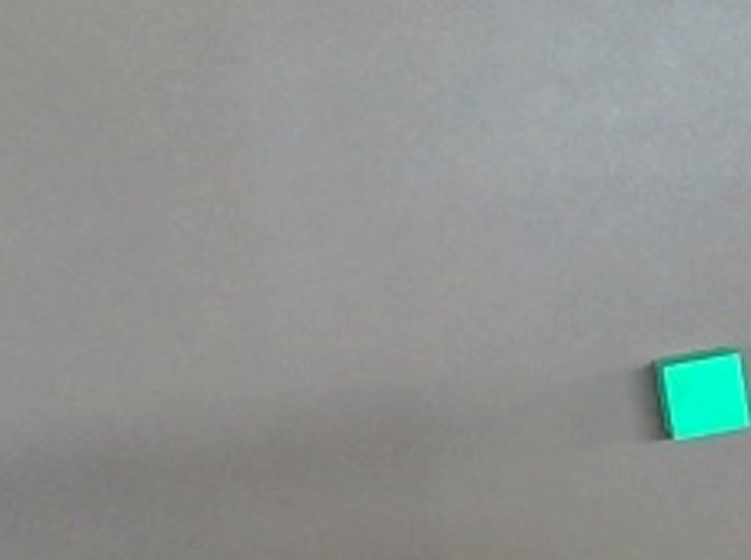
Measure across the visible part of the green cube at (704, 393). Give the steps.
True size ≈ 3.8 cm
Opposite edges: (663, 401), (745, 387)
Size in pixels = √((745 - 663)² + (401 - 387)²) = 83 px
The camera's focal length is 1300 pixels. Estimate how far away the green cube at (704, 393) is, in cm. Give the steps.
Distance = focal length · true size / size in pixels = 1300 · 3.8 / 83 = 59.5 cm
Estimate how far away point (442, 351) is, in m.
0.619
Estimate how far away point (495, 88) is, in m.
0.593
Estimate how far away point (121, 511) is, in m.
0.636
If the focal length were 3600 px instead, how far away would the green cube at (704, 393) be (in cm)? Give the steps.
Distance = focal length · true size / size in pixels = 3600 · 3.8 / 83 = 164.8 cm
